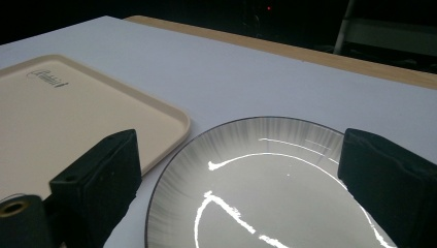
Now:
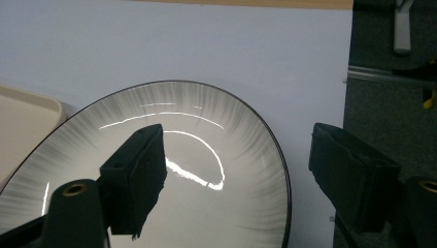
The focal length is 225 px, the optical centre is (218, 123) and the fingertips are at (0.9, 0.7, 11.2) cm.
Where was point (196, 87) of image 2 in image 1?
[324, 131]
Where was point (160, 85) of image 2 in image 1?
[289, 121]
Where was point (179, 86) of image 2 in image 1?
[307, 126]
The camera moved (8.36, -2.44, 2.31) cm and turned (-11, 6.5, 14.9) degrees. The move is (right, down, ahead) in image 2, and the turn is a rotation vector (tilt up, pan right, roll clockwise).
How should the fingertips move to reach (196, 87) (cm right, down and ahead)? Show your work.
In image 1: (324, 131)
Lens distortion: small
With the camera's turn undone = (324, 131) rotated by (11, -6.5, -14.9) degrees = (289, 65)
Parallax in x = 289 - 196 = 93 px
Pixels from centre = 289 - 218 = 71 px
Depth = (focal length × move right - pixels from centre × move ahead) / parallax = (225 × 8.36 - 71 × 2.31) / 93 = (1881 - 164.01) / 93 = 1716.99 / 93 = 18.5 cm
Right of the camera = (x - centre x) × depth / focal length = (196 - 218) × 18.5 / 225 = -1.8 cm
Down from the camera = (y - centre y) × depth / focal length = (87 - 123) × 18.5 / 225 = -3.0 cm
From the fingertips = (right, down, depth) - fingertips = (-1.8, -3.0, 18.5) - (0.9, 0.7, 11.2) = (-2.7, -3.7, 7.3) cm
Between the fingers? no
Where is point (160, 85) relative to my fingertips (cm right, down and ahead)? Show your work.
In image 1: (289, 121)
Lens distortion: small
With the camera's turn undone = (289, 121) rotated by (11, -6.5, -14.9) degrees = (255, 63)
Parallax in x = 255 - 160 = 95 px
Pixels from centre = 255 - 218 = 37 px
Depth = (focal length × move right - pixels from centre × move ahead) / parallax = (225 × 8.36 - 37 × 2.31) / 95 = (1881 - 85.47) / 95 = 1795.53 / 95 = 18.9 cm
Right of the camera = (x - centre x) × depth / focal length = (160 - 218) × 18.9 / 225 = -4.9 cm
Down from the camera = (y - centre y) × depth / focal length = (85 - 123) × 18.9 / 225 = -3.2 cm
From the fingertips = (right, down, depth) - fingertips = (-4.9, -3.2, 18.9) - (0.9, 0.7, 11.2) = (-5.8, -3.9, 7.7) cm
Between the fingers? no
